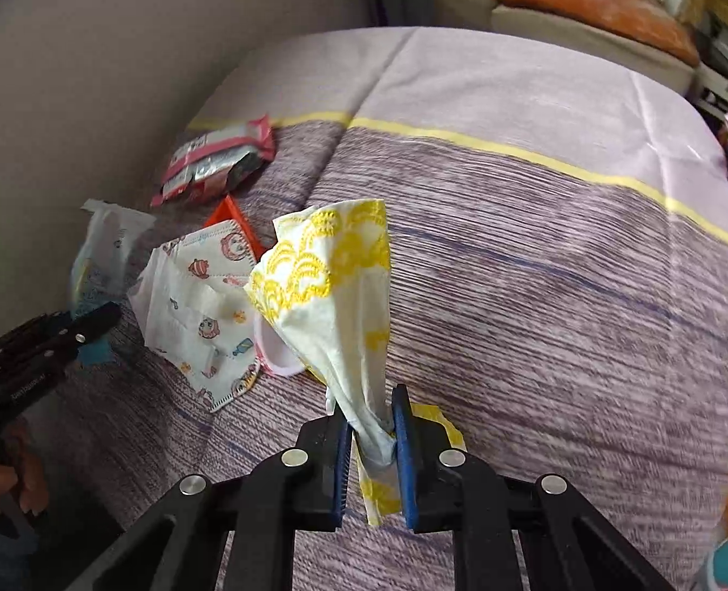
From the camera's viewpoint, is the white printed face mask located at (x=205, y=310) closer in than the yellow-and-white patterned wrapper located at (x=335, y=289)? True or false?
false
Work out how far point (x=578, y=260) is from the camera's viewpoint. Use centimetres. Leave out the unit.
16.5
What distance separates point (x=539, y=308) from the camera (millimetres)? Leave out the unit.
163
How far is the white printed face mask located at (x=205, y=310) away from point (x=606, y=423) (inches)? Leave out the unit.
9.1
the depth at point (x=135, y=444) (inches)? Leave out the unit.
7.6
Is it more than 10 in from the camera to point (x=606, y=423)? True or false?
false
